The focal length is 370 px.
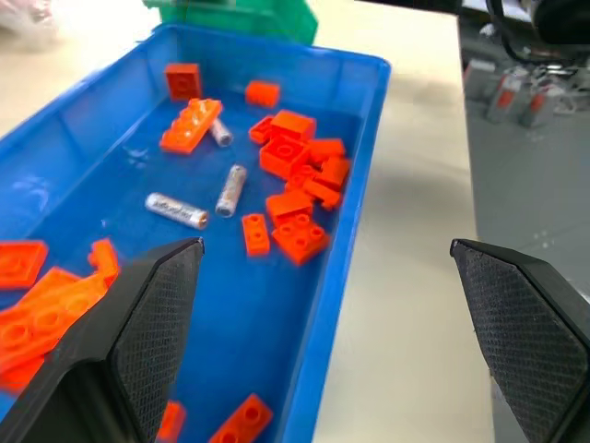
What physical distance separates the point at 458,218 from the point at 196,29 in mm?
292

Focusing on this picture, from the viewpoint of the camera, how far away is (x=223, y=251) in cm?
23.8

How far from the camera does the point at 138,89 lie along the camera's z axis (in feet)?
1.034

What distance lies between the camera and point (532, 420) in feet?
0.216

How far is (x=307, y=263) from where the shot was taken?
235 mm

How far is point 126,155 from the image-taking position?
29.1cm

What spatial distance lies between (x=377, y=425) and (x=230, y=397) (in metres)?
0.075

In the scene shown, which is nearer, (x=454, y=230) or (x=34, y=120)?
(x=34, y=120)

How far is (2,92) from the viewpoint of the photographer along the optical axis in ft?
1.106

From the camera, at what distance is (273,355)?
0.196m

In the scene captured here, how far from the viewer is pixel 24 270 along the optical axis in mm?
207

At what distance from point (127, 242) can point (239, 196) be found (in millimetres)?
82

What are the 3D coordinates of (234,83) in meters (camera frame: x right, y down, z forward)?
(-0.061, -0.143, 0.364)

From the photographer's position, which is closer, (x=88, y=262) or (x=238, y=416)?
(x=238, y=416)

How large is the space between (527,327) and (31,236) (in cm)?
27.0

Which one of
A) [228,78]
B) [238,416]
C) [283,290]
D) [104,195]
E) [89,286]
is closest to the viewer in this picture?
[238,416]

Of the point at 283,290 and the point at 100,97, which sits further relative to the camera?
the point at 100,97

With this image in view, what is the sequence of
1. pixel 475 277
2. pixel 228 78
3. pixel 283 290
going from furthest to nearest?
pixel 228 78 > pixel 283 290 > pixel 475 277

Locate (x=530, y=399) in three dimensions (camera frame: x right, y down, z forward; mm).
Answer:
(44, 32, 67)

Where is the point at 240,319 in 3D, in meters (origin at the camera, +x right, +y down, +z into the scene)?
(-0.032, 0.055, 0.208)

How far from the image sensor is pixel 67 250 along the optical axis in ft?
0.748

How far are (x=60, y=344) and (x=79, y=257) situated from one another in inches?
7.63

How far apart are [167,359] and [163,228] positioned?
0.186 metres
